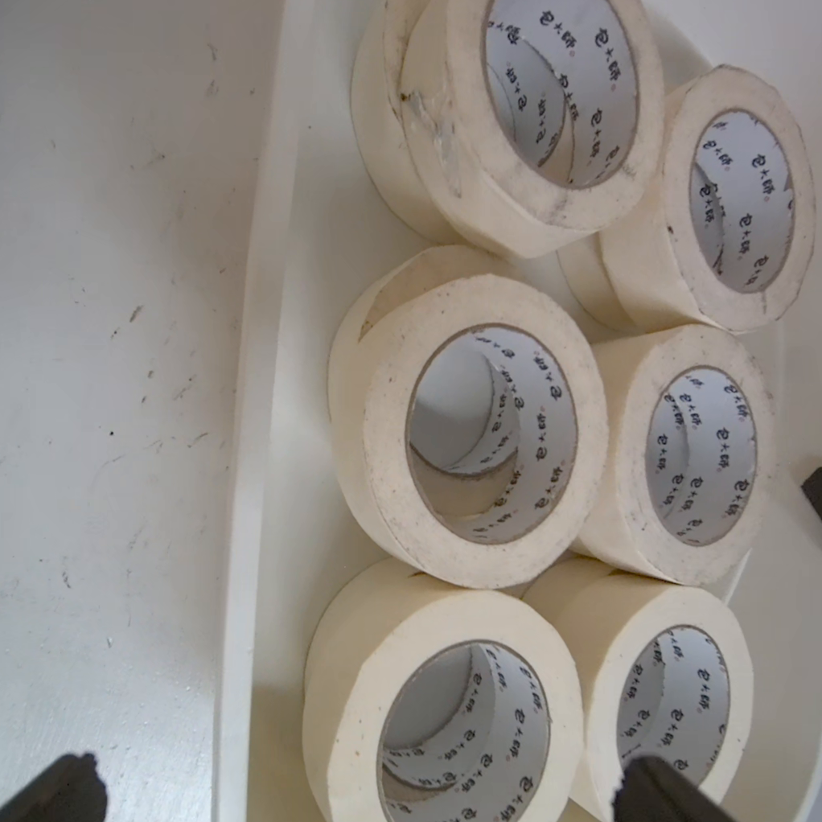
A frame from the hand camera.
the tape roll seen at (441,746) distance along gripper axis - 0.104 m.
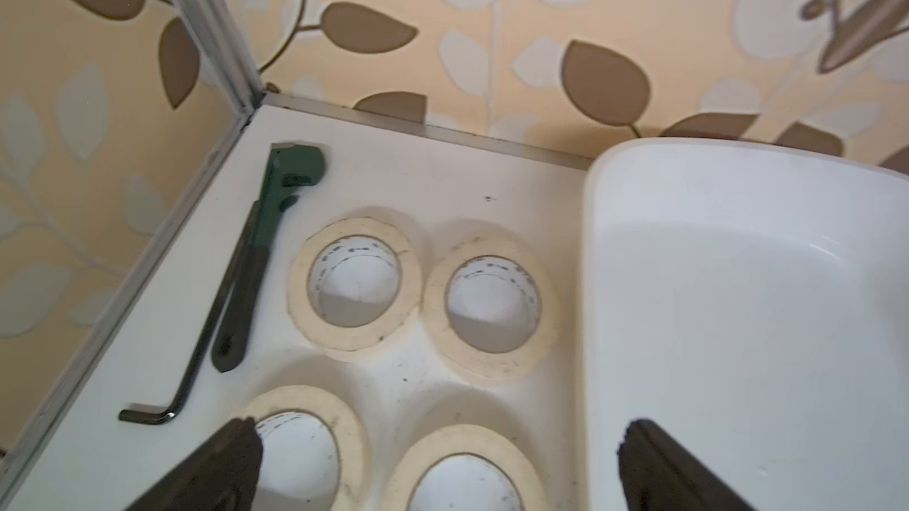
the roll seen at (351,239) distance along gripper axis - 0.241 m.
